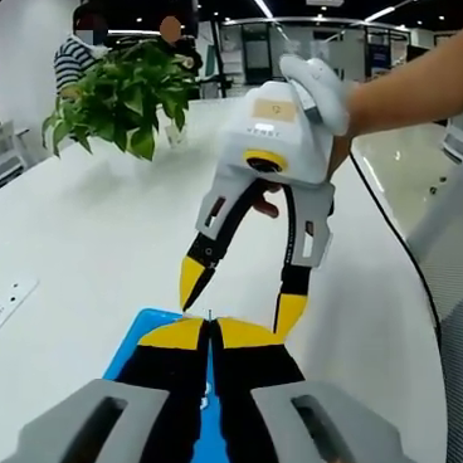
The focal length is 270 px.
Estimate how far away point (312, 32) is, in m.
4.769
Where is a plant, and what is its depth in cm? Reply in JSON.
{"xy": [140, 78], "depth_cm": 52.6}
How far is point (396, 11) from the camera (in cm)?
347.5
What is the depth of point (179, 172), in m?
0.669
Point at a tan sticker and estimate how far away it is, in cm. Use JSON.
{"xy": [271, 110], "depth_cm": 14.4}
